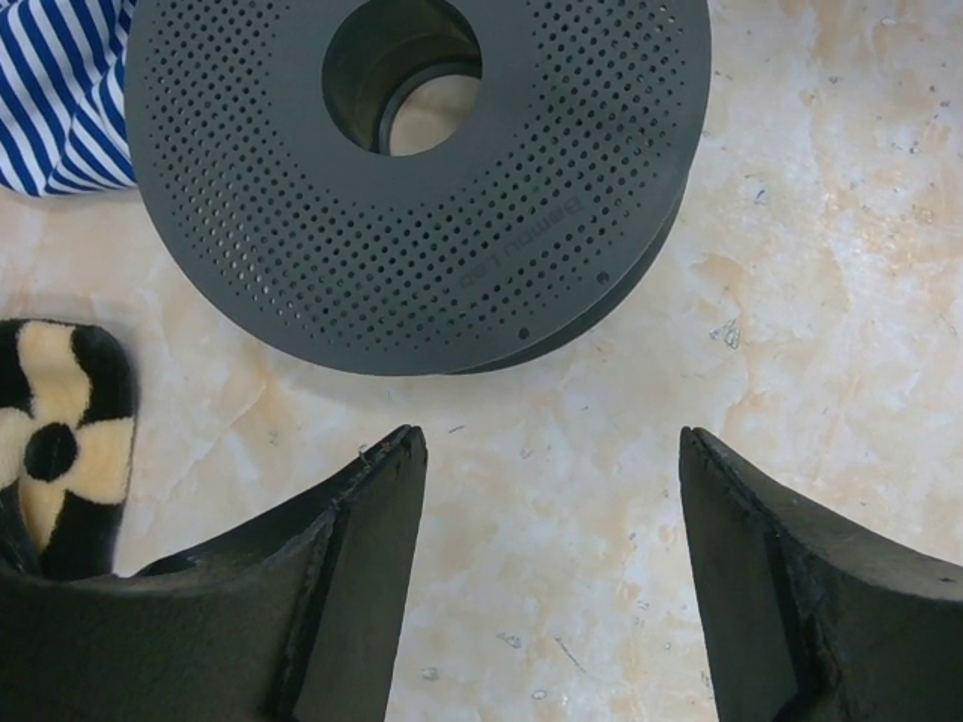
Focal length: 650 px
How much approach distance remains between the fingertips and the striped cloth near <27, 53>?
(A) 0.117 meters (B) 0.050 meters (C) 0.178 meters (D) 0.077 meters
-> C
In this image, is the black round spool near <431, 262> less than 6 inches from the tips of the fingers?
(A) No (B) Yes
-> B
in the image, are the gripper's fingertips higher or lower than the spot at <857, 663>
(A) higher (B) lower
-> A
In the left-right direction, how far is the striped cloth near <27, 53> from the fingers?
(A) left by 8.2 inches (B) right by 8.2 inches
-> A
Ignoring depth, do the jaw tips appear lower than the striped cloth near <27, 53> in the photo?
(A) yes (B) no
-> A
